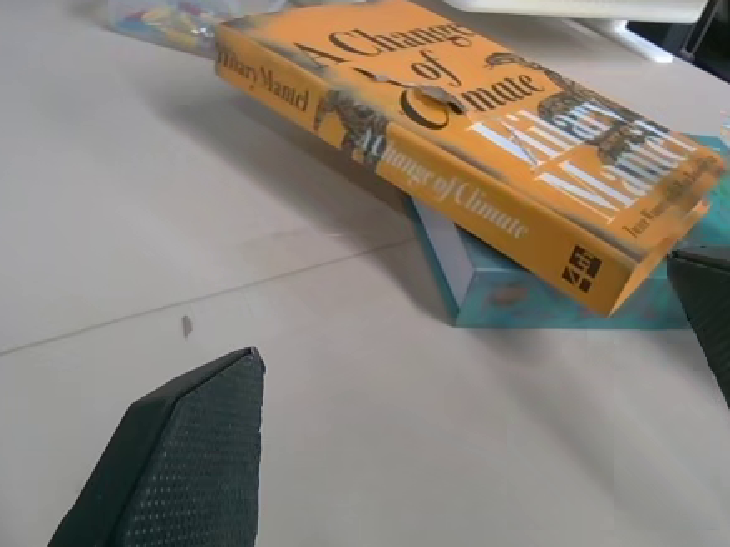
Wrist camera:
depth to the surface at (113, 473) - 7.1 centimeters
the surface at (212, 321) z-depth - 23.7 centimeters
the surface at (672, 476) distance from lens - 22.3 centimeters
